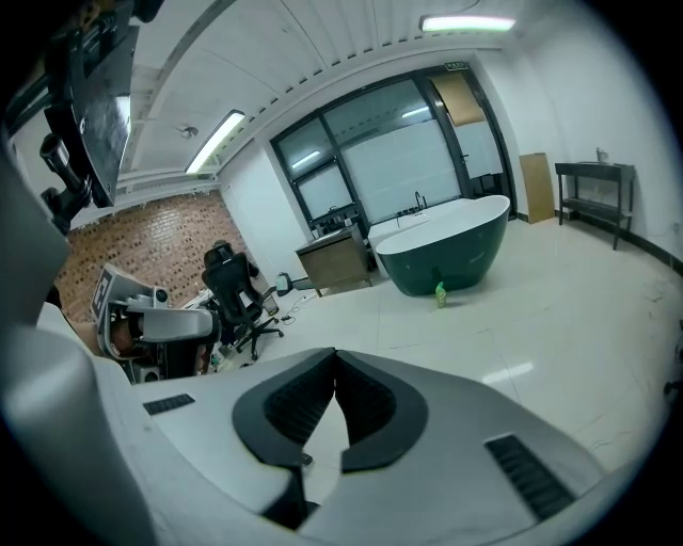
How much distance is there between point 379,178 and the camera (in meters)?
2.134

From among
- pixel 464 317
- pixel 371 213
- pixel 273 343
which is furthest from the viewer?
pixel 371 213

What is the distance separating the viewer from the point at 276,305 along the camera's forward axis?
7.691 feet

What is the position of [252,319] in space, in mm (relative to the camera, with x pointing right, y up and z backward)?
(-876, -485, -1476)

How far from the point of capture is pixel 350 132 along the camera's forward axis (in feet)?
6.278

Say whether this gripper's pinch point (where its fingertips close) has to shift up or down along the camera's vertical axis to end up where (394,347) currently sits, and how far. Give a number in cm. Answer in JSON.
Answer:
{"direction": "down", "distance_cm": 47.9}

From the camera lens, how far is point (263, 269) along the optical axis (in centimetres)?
307.6

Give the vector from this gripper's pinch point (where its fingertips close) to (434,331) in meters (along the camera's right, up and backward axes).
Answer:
(0.676, -0.366, -0.888)

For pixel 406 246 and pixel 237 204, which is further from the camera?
pixel 237 204

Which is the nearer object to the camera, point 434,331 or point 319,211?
point 434,331

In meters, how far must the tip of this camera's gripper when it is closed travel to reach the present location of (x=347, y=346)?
1.242

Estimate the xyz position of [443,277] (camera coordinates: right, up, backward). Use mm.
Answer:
(853, -53, -1187)

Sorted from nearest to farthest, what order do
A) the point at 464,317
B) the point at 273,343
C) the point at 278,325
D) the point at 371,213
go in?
1. the point at 464,317
2. the point at 273,343
3. the point at 278,325
4. the point at 371,213

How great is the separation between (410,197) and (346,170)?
3.376 feet

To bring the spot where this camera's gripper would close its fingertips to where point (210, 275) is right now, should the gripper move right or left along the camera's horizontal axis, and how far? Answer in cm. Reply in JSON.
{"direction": "left", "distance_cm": 111.5}

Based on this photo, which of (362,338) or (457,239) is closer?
(457,239)

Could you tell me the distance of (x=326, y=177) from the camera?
2.292 m

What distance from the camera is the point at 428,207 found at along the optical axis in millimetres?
2091

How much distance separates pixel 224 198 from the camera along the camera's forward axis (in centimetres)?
254.4

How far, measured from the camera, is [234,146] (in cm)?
193.2

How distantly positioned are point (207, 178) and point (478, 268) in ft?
13.511

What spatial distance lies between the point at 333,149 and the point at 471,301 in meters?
2.509

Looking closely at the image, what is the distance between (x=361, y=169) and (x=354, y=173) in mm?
114

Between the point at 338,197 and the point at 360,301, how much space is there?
1.637m

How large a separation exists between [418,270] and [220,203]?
3.391 meters

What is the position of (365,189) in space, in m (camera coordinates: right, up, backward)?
(0.393, 1.236, -2.250)

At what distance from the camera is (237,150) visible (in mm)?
1982
